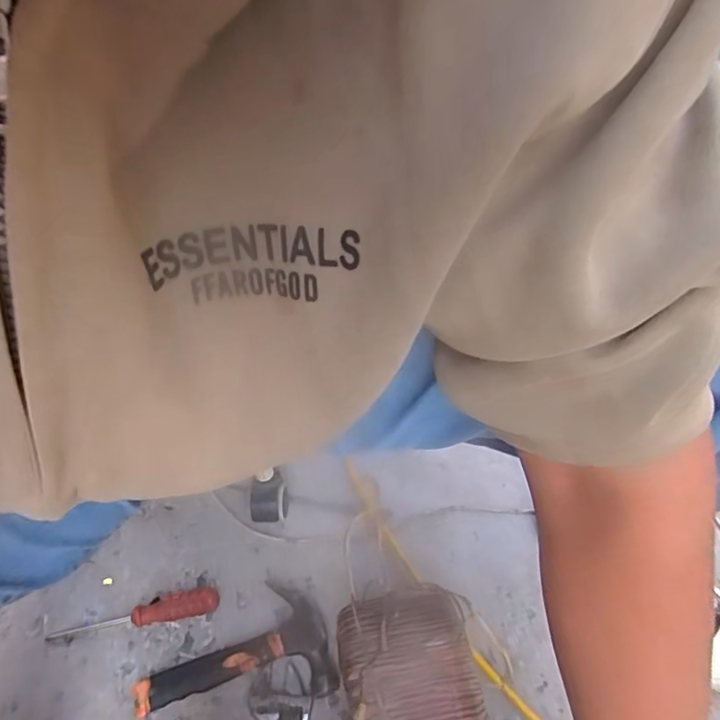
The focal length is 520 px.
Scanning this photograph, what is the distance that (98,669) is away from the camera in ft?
1.868

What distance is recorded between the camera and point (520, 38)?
0.135 m

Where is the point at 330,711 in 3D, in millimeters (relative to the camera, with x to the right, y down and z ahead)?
(-31, 358, 533)

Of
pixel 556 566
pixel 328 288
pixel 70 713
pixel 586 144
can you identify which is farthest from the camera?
pixel 70 713

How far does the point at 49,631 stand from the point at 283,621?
0.267m

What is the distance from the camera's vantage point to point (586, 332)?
0.543ft

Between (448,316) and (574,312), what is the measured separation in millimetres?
53

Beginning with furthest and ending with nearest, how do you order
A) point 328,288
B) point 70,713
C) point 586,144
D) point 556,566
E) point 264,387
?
point 70,713
point 556,566
point 264,387
point 328,288
point 586,144

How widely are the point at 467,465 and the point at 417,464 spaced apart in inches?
2.80

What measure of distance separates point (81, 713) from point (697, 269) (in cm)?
67.2

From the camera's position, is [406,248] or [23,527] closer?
[406,248]

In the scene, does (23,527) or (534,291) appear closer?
(534,291)

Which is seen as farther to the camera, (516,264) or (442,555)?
(442,555)

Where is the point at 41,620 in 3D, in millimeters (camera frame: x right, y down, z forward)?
(-367, 300, 605)

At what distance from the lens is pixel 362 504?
0.691 m

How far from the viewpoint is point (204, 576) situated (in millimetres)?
638

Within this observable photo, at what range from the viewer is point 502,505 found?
2.241ft

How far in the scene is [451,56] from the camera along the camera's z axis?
14.5 centimetres

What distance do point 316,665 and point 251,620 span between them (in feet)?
0.318

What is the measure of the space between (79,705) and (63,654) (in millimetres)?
60

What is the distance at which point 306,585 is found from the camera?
625 mm

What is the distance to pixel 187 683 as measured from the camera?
546 millimetres

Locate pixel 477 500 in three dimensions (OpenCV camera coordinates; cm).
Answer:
(15.5, 18.5, 68.7)
